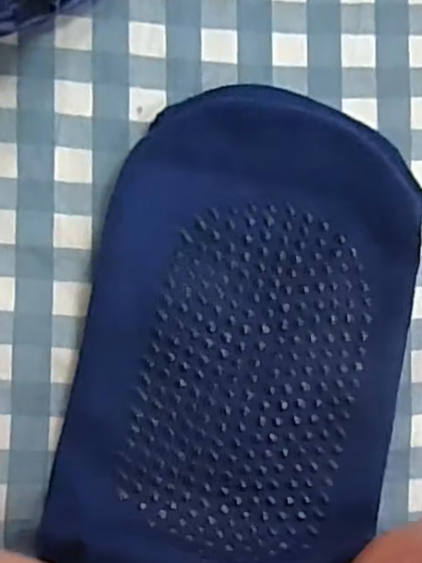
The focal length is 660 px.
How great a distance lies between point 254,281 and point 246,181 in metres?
0.027

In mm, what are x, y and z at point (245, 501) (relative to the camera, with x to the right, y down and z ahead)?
(9, 58, 170)

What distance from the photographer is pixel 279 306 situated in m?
0.180

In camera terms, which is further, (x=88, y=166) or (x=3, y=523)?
(x=88, y=166)

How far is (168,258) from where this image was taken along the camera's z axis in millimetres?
179

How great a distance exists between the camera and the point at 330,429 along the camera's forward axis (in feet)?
0.570

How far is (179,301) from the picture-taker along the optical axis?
17.6cm

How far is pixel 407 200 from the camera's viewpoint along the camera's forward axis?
0.183m

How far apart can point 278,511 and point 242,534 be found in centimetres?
1.2

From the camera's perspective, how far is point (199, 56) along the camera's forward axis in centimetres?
20.1

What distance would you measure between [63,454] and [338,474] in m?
0.074

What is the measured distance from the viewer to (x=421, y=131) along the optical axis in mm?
201

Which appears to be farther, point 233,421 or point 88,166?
point 88,166

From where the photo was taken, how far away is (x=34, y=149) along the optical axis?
0.192 meters

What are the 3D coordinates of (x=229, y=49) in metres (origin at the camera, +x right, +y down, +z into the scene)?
(0.006, -0.063, 0.202)

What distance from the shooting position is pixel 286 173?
18.7cm

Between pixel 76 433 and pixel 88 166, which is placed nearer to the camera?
pixel 76 433

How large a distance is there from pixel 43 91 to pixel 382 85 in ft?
0.313

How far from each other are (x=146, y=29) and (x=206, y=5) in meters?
0.019

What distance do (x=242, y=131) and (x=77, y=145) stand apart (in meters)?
0.045

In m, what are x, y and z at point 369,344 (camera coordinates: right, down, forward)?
(0.043, 0.017, 0.178)
